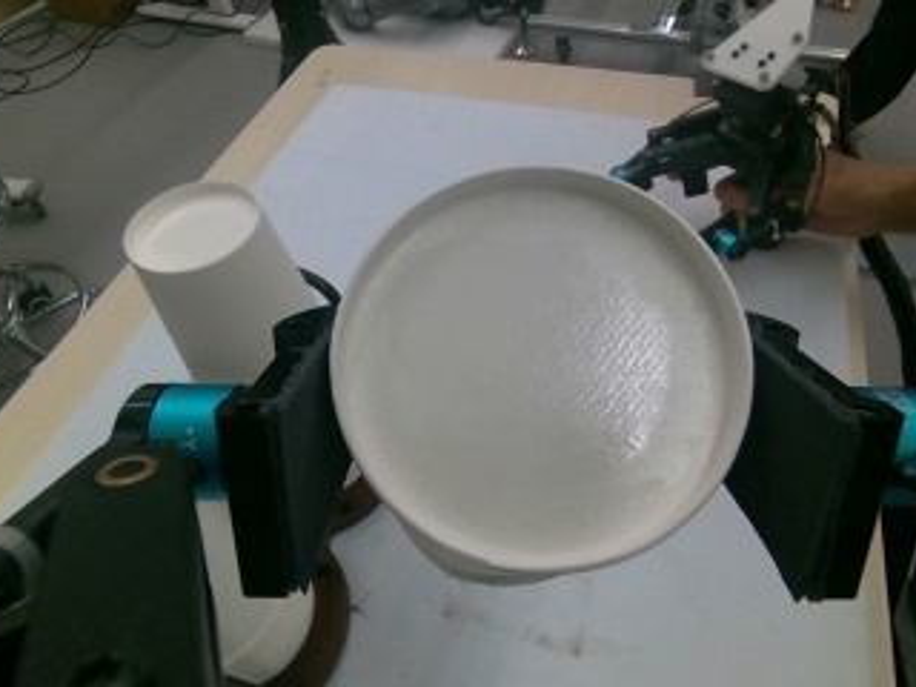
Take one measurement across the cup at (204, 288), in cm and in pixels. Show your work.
Actual span ≈ 5.6 cm
Opposite edges: (158, 313), (284, 246)
Span in pixels = √((284 − 158)² + (313 − 246)²) = 143 px
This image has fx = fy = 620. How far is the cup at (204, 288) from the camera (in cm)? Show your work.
Distance from the camera = focal length × actual span ÷ span in pixels = 620 × 5.6 ÷ 143 = 24.3 cm
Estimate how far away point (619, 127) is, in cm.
59.3
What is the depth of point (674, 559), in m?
0.346
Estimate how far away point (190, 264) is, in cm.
23.0
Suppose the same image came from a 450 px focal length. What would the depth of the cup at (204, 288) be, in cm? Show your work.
Distance from the camera = focal length × actual span ÷ span in pixels = 450 × 5.6 ÷ 143 = 17.6 cm
